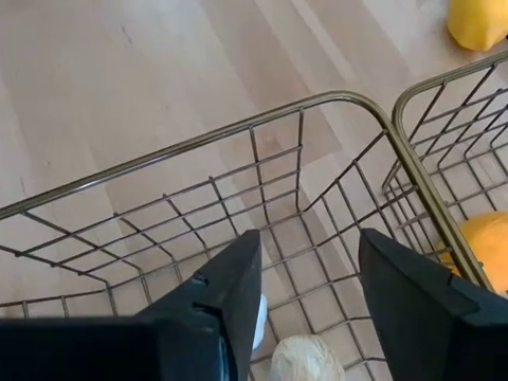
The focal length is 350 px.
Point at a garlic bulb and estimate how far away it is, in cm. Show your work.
Location: (306, 361)
Opposite edges: (272, 358), (336, 358)
Apparent size = 336 − 272 = 64 px
True size ≈ 4.1 cm
Depth = focal length × true size / apparent size = 350 × 4.1 / 64 = 22.4 cm
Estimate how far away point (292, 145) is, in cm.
29.2
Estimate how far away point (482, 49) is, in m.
0.304
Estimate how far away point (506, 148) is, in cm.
29.4
